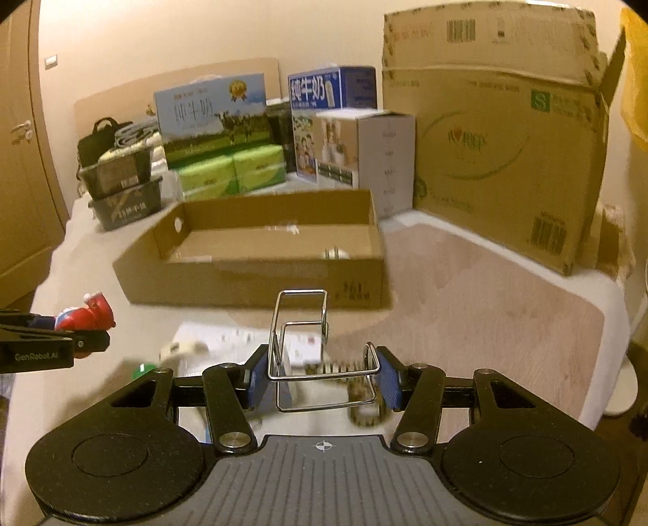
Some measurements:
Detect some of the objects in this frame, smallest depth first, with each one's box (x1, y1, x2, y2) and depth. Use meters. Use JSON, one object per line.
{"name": "large cardboard box", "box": [383, 2, 625, 274], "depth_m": 0.301}
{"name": "large cardboard box", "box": [313, 108, 415, 219], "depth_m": 0.437}
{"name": "large cardboard box", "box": [113, 190, 388, 308], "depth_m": 0.441}
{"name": "black plastic container", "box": [78, 146, 152, 201], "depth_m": 0.525}
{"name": "blue milk carton box", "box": [288, 66, 377, 182], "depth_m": 0.569}
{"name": "black plastic container", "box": [88, 176, 162, 231], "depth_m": 0.592}
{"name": "blue milk carton box", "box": [155, 74, 270, 168], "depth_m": 0.592}
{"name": "green tissue pack", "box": [176, 155, 239, 201], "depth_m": 0.611}
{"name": "green tissue pack", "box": [232, 144, 286, 193], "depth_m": 0.666}
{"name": "black plastic container", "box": [266, 100, 296, 172], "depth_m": 0.730}
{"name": "black bag", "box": [77, 117, 132, 168], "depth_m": 1.108}

